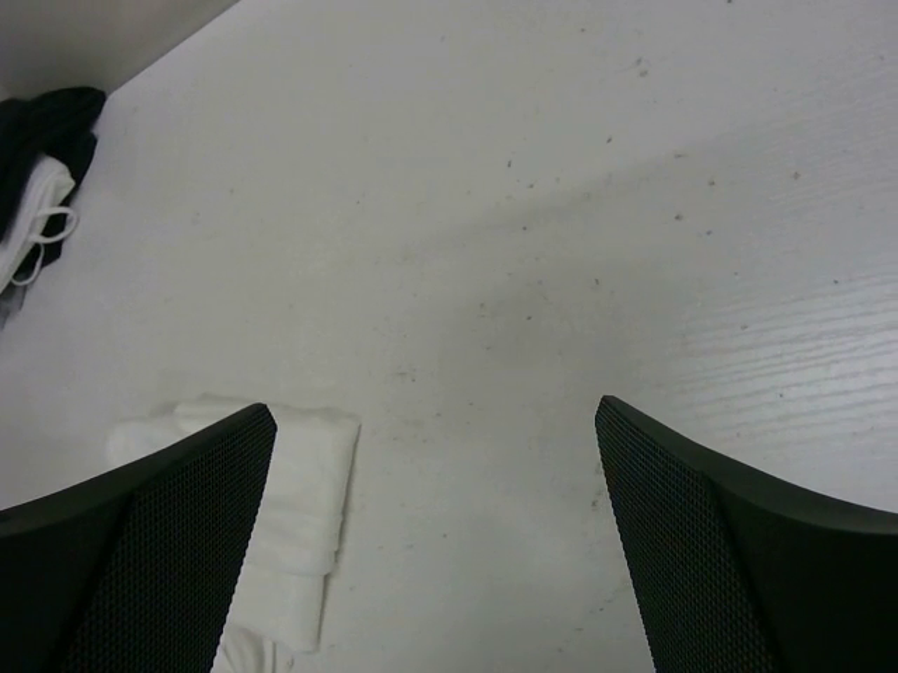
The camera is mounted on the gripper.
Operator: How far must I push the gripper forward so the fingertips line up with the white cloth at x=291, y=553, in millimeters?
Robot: The approach depth from the fingertips to the white cloth at x=291, y=553 is about 24 mm.
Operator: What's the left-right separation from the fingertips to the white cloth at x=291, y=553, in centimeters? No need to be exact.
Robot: Lining my fingers up with the white cloth at x=291, y=553 takes a sideways move of 8 cm left.
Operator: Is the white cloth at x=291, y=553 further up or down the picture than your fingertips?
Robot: In the picture, the white cloth at x=291, y=553 appears further down.
